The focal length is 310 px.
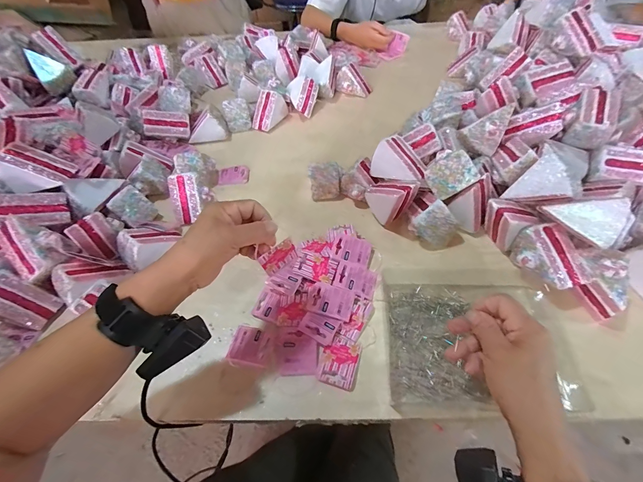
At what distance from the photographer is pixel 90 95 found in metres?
0.604

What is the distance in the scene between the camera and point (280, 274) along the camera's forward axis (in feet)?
1.437

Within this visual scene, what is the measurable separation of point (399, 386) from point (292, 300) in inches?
6.77

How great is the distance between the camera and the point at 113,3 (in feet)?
4.435

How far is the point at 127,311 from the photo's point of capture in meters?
0.264

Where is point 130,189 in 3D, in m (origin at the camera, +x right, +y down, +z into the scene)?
(-0.286, -0.077, 0.468)

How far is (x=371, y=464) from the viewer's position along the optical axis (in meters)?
0.531

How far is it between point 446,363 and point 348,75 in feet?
2.153

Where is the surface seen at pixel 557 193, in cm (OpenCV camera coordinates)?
(32.0, -6.4, 42.3)

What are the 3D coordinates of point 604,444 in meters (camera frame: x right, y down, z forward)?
(0.878, 0.630, 0.965)

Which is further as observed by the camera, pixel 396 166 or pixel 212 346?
pixel 396 166

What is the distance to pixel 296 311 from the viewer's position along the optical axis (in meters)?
0.420

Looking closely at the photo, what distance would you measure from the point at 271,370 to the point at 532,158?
1.538 ft

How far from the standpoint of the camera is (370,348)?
40.1 centimetres

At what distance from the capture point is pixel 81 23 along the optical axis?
1160mm

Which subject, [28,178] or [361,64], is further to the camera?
[361,64]

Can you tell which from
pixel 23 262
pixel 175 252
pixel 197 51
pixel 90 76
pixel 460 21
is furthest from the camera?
pixel 460 21

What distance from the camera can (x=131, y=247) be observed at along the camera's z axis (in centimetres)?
42.2

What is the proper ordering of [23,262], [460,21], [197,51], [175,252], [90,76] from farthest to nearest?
[460,21] → [197,51] → [90,76] → [23,262] → [175,252]

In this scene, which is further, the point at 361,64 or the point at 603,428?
the point at 603,428

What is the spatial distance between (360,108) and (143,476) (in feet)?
3.537

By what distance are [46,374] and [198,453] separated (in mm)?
827

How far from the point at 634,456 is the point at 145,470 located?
140.7cm
